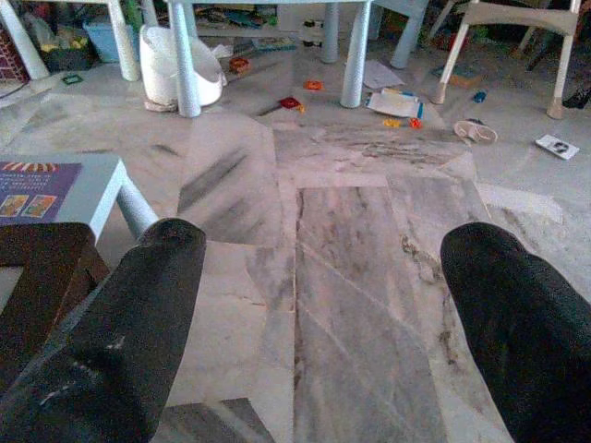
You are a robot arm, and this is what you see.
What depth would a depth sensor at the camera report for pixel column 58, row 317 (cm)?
44.6
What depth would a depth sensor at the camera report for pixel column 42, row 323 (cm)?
43.4
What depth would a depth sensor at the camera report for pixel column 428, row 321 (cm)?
92.6
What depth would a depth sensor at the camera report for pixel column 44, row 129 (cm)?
135.1
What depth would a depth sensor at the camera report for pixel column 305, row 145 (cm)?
137.7
